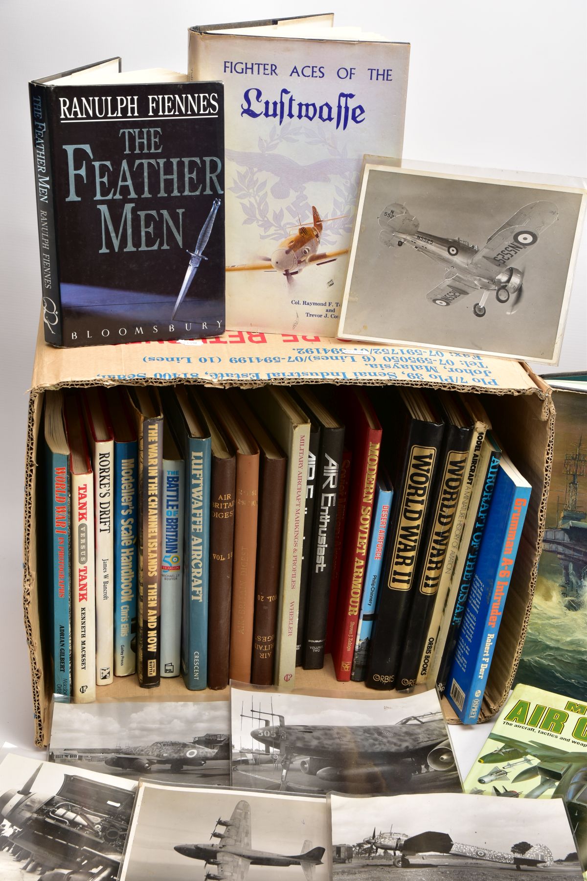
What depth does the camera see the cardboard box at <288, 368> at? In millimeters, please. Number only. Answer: 1195
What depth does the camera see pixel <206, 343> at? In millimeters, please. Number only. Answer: 1234
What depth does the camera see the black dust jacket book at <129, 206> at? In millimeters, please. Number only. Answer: 1180
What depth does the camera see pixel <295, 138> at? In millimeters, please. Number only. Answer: 1230
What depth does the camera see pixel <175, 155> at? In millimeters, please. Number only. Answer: 1184
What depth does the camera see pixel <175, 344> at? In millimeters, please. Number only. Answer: 1225
